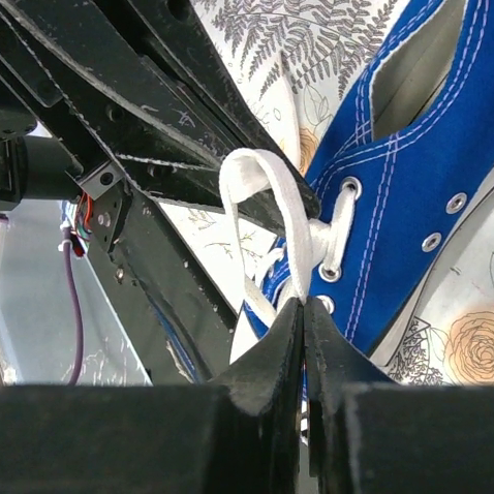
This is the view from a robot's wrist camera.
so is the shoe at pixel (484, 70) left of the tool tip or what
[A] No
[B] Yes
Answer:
A
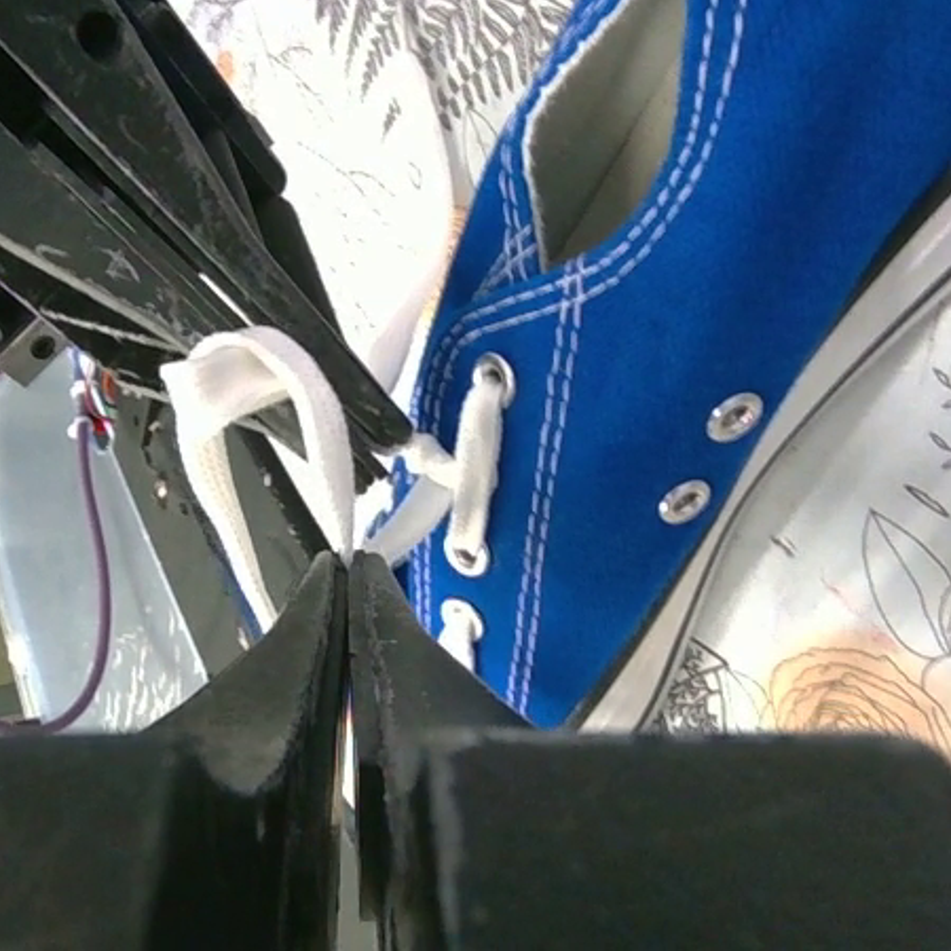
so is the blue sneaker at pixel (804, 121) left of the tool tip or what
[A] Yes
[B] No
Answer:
B
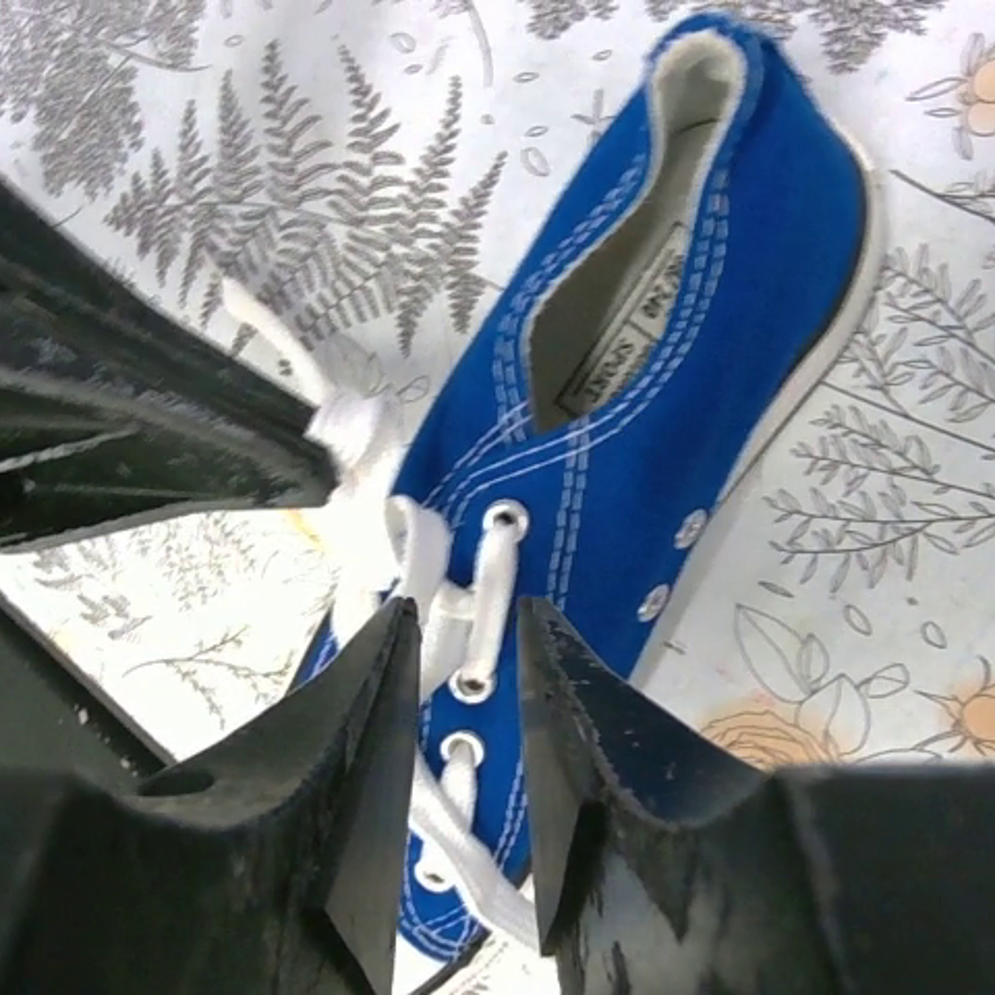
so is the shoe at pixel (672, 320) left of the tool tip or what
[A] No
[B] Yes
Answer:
A
